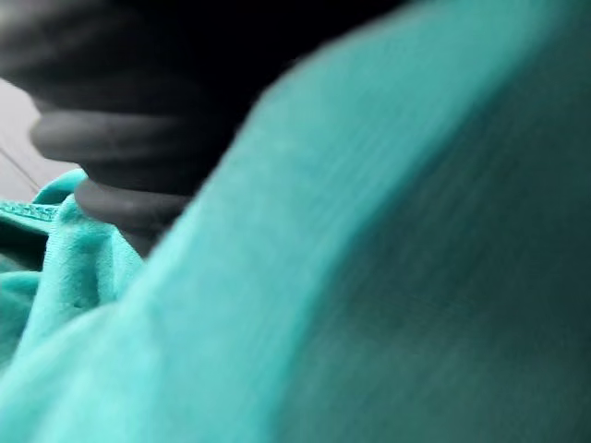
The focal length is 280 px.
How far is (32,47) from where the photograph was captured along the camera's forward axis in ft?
0.210

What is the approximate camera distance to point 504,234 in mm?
61

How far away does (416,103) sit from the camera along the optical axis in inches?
2.54

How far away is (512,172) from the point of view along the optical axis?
6.2 cm

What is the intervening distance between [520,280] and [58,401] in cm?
10.9

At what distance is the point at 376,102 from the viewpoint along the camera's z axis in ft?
0.217

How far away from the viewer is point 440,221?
2.56 inches

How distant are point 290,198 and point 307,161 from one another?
1.0cm

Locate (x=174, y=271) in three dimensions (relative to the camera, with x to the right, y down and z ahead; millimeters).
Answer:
(-25, 9, 61)

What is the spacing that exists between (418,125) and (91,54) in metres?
0.080

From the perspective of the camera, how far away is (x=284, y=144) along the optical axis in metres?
0.069

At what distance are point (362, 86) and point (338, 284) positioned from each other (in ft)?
0.156

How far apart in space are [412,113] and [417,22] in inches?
0.74

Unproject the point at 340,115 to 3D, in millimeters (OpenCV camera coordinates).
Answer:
(13, -28, 68)

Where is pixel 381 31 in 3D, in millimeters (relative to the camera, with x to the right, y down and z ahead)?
(21, -46, 64)

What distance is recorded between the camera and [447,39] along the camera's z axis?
0.200ft

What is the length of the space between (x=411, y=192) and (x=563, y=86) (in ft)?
0.130

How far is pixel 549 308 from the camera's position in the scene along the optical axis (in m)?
0.061
